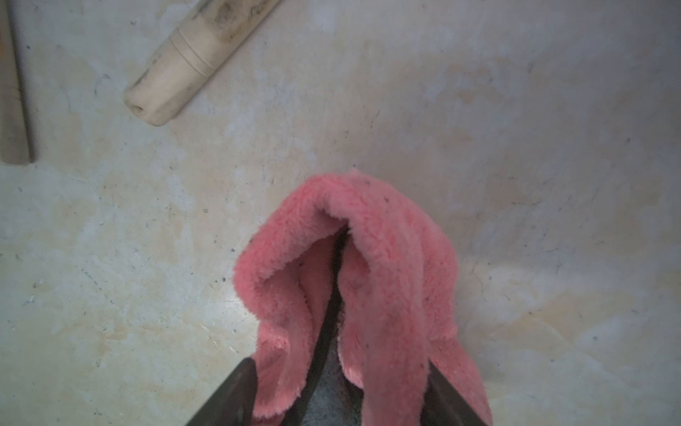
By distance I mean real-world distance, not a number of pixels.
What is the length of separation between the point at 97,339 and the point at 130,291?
6.2 cm

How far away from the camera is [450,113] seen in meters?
0.126

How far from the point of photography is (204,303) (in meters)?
0.177

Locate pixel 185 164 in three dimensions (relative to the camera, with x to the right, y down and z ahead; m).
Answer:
(-0.099, -0.038, 0.158)

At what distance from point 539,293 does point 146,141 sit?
0.259m

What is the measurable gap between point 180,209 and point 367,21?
158 millimetres

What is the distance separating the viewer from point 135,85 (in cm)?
13.0

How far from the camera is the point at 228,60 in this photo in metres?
0.139

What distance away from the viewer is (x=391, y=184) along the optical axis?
13.8 cm

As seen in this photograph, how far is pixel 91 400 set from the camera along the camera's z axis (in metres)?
0.219

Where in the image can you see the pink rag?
[386, 277]

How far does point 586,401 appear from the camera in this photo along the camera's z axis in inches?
5.59

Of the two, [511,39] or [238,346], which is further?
[238,346]

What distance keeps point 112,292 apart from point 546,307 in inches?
11.92

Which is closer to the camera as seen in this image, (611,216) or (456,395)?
(456,395)

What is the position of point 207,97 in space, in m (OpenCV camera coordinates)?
(-0.079, -0.073, 0.146)

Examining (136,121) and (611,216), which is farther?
(136,121)

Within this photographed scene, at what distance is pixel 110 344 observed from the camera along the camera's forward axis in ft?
0.658
